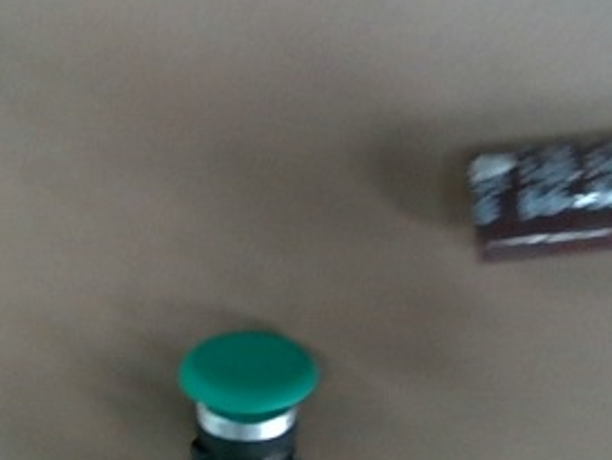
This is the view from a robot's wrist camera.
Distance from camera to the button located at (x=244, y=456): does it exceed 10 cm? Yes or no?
yes
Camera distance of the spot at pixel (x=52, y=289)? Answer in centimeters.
approx. 26.6 cm
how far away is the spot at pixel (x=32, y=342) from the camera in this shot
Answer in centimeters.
approx. 27.4 cm
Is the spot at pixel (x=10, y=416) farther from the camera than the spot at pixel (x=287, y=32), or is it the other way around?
the spot at pixel (x=10, y=416)
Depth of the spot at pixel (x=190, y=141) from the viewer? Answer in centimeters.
approx. 24.5 cm
